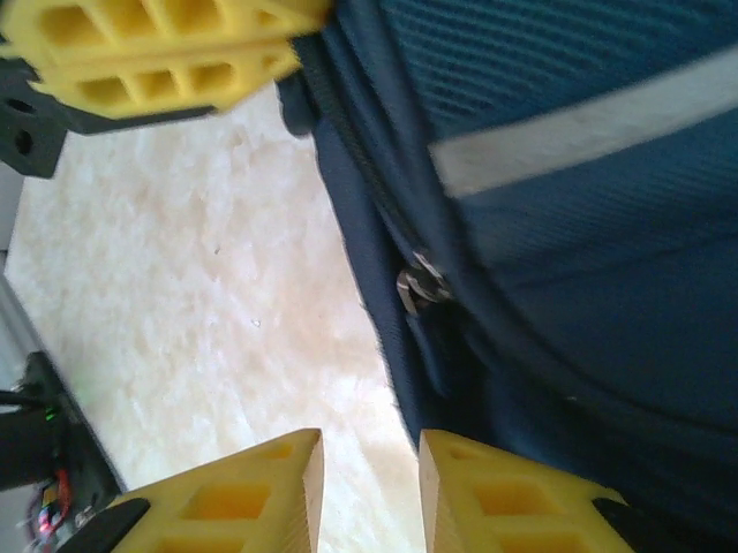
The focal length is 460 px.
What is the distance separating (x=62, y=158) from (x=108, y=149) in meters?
0.10

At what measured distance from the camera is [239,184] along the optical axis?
264 mm

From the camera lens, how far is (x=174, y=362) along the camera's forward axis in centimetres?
29.8

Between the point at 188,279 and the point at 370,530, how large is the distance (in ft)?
0.62

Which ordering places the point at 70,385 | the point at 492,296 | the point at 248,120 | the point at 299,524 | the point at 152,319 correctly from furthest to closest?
the point at 70,385 > the point at 152,319 > the point at 248,120 > the point at 492,296 > the point at 299,524

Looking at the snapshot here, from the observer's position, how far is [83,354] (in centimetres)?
38.7

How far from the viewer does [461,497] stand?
0.07 metres

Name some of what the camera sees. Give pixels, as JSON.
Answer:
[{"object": "backpack", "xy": [554, 289]}]

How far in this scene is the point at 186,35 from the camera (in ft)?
0.30

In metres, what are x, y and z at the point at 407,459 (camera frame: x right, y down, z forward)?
(0.016, 0.073, 0.186)

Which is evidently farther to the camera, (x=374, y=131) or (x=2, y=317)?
(x=2, y=317)

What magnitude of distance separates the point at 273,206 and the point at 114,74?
5.85 inches

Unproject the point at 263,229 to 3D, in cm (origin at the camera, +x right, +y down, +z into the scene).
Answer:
(-5.8, -2.8, 24.9)

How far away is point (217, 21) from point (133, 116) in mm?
35

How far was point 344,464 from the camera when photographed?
0.677 ft

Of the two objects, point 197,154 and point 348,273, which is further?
point 197,154

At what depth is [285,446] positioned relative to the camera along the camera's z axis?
8.2 centimetres

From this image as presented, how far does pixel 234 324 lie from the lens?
26.1 centimetres
